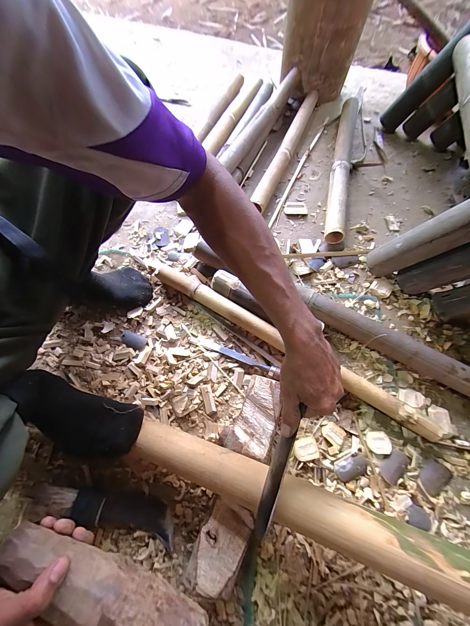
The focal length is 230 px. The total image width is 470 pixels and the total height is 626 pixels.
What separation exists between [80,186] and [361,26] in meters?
1.08

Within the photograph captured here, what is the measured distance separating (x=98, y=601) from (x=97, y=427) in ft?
0.62

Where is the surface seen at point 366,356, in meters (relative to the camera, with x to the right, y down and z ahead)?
(0.290, 0.096, 0.513)

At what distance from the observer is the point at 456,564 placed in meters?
0.28

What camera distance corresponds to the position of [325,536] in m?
0.31

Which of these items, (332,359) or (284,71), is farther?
(284,71)

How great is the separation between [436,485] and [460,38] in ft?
3.50

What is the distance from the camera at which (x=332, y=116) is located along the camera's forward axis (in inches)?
34.58

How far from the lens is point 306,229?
26.19 inches

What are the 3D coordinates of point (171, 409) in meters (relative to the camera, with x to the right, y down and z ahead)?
(-0.129, 0.198, 0.476)

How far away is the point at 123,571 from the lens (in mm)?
275

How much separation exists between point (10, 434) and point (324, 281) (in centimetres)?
62.1

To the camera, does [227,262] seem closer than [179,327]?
Yes

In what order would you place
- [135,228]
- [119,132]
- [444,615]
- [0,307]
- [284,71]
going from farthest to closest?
[284,71]
[135,228]
[444,615]
[0,307]
[119,132]

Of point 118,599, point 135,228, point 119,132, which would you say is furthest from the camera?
point 135,228

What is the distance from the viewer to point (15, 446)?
26.3 cm

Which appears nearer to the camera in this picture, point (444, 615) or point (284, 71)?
point (444, 615)

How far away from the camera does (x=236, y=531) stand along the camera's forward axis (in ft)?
1.20

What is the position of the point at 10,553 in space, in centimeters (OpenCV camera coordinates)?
(-24.2, 25.9, 25.0)

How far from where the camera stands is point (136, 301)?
0.56 m

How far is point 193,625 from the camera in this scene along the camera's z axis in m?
0.27

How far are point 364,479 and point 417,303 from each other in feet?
1.33

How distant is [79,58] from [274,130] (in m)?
0.87
